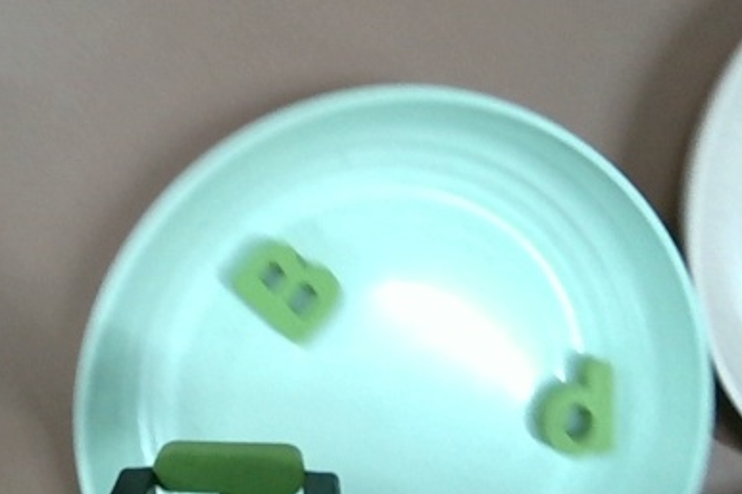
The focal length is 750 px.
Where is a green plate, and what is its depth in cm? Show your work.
Position in the image: (493, 256)
Edge pixels: (114, 265), (712, 407)
Size in the image = √((712 − 114)² + (407 − 265)²) = 615 px
Physical size ≈ 19.3 cm
Depth = focal length × physical size / size in the image = 750 × 19.3 / 615 = 23.5 cm
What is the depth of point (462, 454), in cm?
25.2
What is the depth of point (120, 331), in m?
0.219
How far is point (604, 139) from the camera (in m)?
0.257
